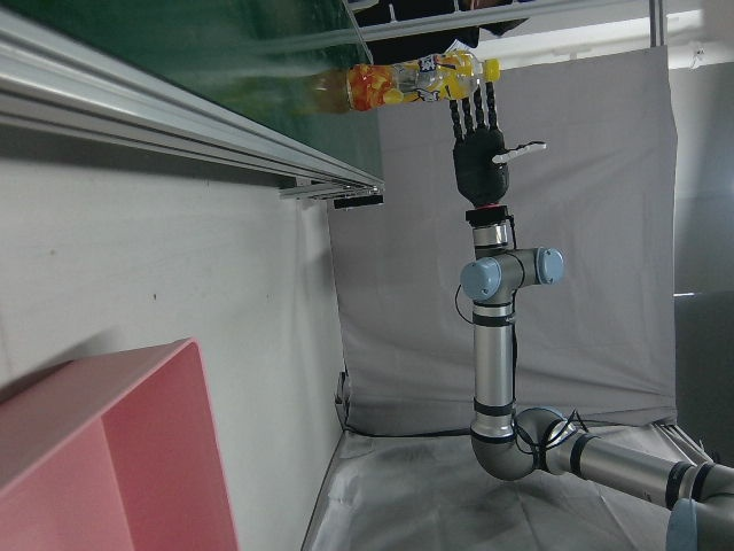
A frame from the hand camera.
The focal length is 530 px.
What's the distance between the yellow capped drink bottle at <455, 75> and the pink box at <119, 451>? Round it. 0.75 m
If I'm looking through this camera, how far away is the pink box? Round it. 0.48 m
